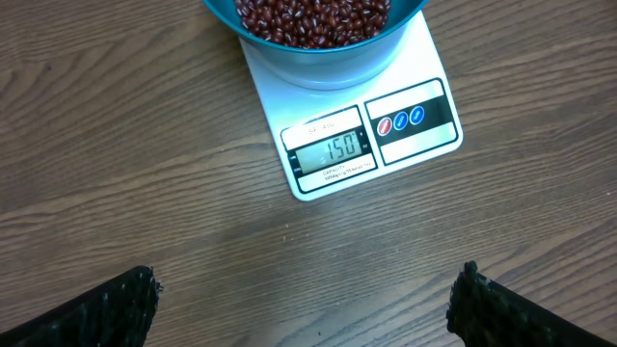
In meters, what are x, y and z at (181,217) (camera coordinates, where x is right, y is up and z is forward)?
(-0.112, -0.037, 0.274)

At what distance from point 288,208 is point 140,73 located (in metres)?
0.181

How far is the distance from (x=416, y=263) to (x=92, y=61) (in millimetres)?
342

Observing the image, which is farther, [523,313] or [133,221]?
[133,221]

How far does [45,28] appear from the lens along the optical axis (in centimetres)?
28.2

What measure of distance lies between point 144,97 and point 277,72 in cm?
12.8

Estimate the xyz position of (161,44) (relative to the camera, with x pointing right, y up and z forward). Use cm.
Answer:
(-13.5, 11.8, 28.2)

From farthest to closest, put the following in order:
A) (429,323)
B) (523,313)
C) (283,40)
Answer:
(429,323) → (283,40) → (523,313)

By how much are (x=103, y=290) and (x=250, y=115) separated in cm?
22.0

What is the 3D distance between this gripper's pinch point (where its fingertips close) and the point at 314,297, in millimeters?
189

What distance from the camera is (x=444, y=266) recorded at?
0.892 ft

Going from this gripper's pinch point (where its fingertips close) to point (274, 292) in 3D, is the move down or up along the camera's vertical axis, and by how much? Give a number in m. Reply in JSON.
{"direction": "down", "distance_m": 0.068}

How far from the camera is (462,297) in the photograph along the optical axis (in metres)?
0.091

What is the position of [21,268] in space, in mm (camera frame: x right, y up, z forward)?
(-251, -82, 271)

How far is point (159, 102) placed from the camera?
279 millimetres

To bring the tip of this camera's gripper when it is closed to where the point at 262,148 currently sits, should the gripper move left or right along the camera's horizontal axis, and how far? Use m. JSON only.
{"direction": "left", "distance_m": 0.041}

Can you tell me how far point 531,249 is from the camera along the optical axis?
0.273m

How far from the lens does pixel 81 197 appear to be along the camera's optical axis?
0.274 meters

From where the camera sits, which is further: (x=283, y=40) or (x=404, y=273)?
(x=404, y=273)

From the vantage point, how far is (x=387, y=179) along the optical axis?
0.276 meters

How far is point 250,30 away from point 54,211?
233 millimetres

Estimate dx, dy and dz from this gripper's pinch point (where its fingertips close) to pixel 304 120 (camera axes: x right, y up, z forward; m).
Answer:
(-0.004, 0.078, 0.161)

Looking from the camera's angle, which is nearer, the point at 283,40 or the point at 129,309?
the point at 129,309

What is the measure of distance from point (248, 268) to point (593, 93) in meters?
0.347

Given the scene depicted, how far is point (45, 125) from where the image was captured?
10.93 inches

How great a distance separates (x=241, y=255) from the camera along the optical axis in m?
0.272

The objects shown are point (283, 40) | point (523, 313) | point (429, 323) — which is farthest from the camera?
point (429, 323)
